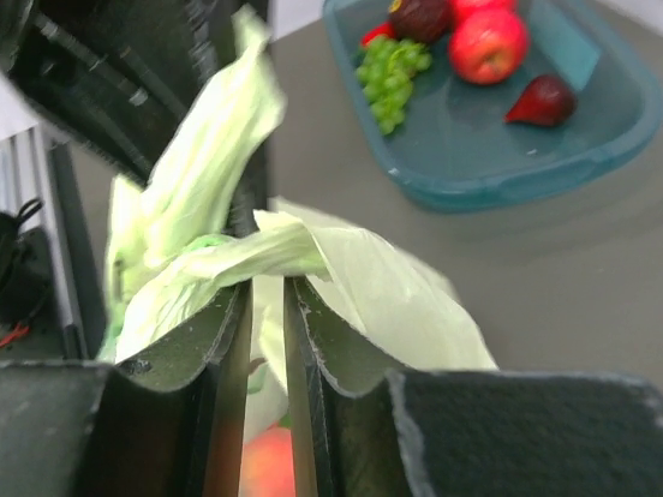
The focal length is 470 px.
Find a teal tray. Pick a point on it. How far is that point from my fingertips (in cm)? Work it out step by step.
Where the fingertips would meet: at (266, 276), depth: about 14.9 cm
Teal tray: at (471, 193), depth: about 38.6 cm
Ahead = object depth - fingertip depth = 38.6 - 14.9 = 23.7 cm
Right of the fingertips: about 16.2 cm
Down from the fingertips: about -3.6 cm
Distance = sqrt(ahead^2 + right^2 + down^2) = sqrt(23.7^2 + 16.2^2 + (-3.6)^2) = 28.9 cm
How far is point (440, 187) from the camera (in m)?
0.395
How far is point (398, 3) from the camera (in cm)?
56.4
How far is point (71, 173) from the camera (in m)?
0.637
